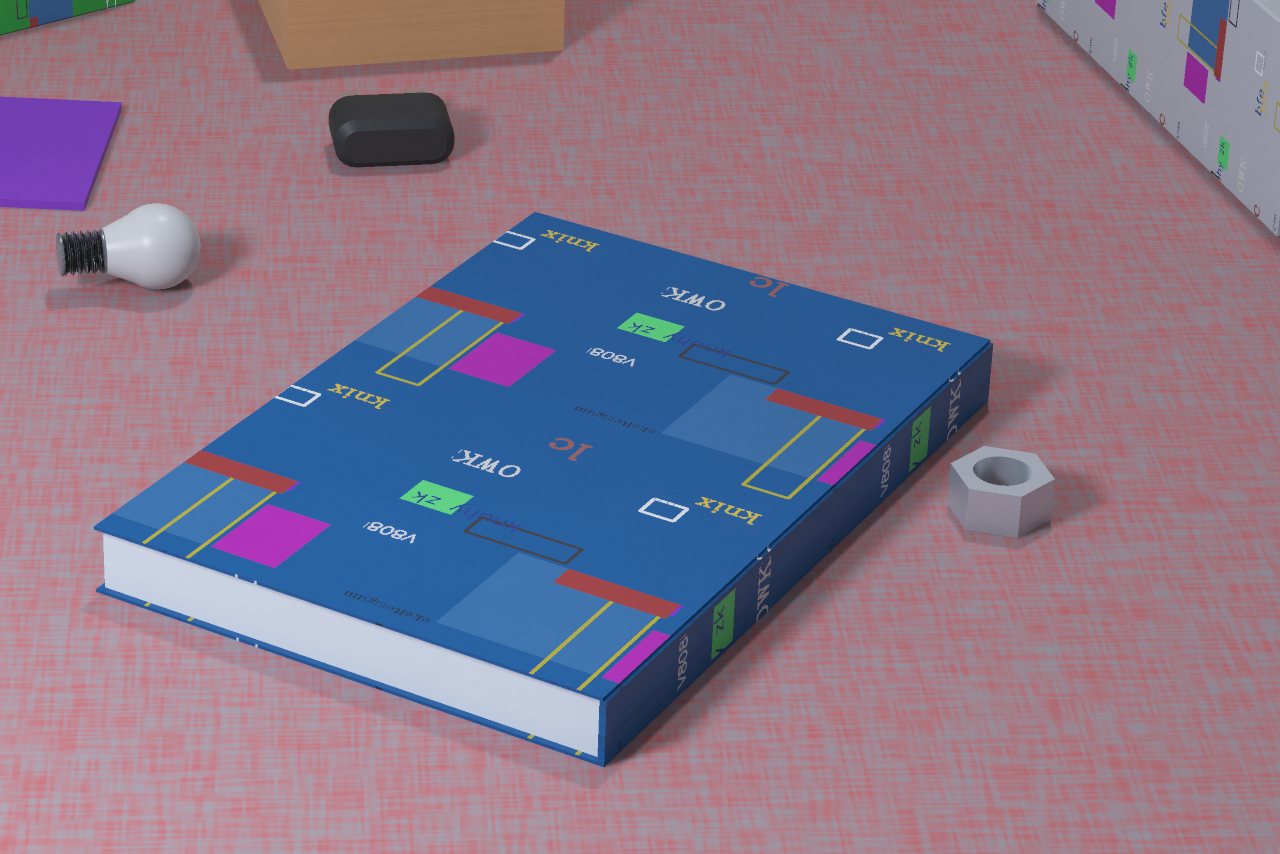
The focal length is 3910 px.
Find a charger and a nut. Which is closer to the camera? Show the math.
Charger: at (391, 129), depth ≈ 128.1 cm
Nut: at (1000, 491), depth ≈ 108.8 cm
Depths: 108.8 < 128.1
Answer: nut
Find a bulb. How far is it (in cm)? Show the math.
Pixel: (135, 248)
Endpoints: (56, 246), (199, 246)
Apparent size = 199 - 56 = 143 px
Actual size ≈ 4.3 cm
Distance = focal length · actual size / apparent size = 3910 · 4.3 / 143 = 117.6 cm
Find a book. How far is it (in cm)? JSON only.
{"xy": [550, 482], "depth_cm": 107.0}
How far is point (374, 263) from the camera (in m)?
1.228
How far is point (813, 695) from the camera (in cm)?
101.8
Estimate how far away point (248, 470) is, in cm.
107.0
